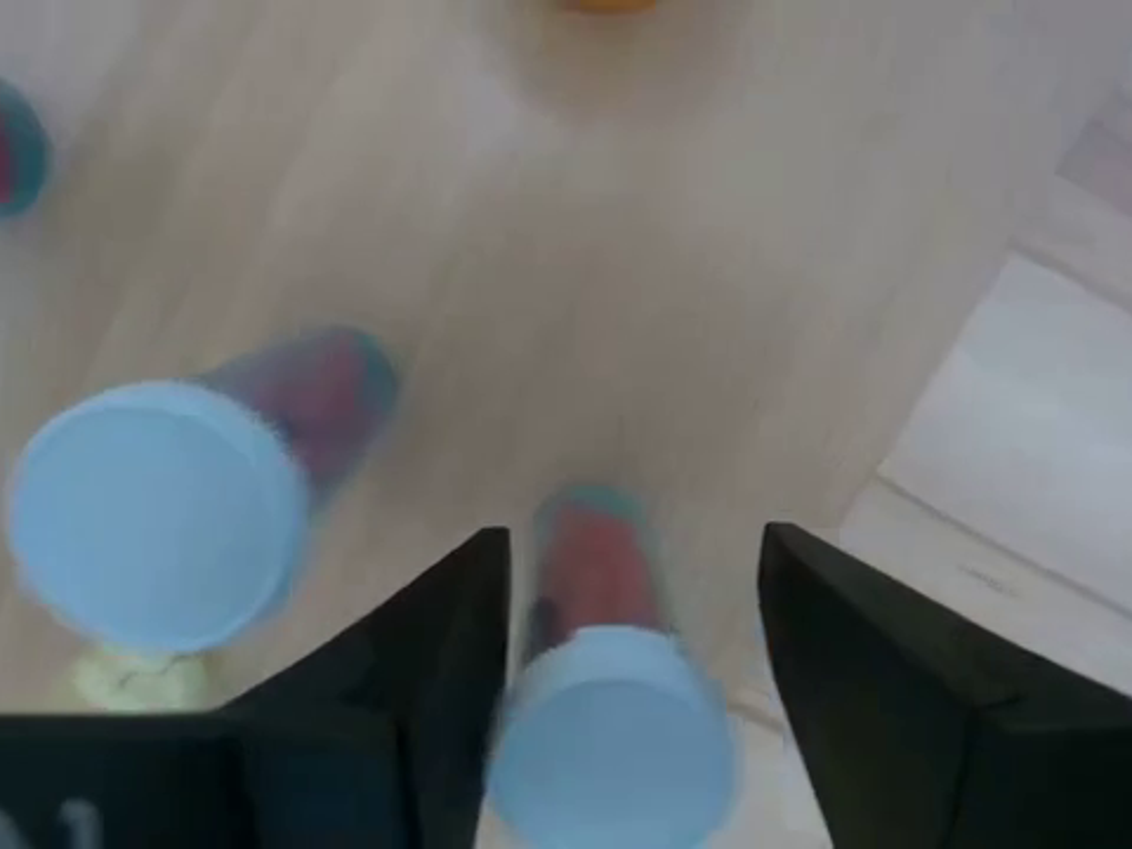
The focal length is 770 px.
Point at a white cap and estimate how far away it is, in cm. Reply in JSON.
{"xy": [161, 486], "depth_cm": 7.0}
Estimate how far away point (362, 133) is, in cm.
12.4
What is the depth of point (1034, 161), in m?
0.12
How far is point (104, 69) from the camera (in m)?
0.12
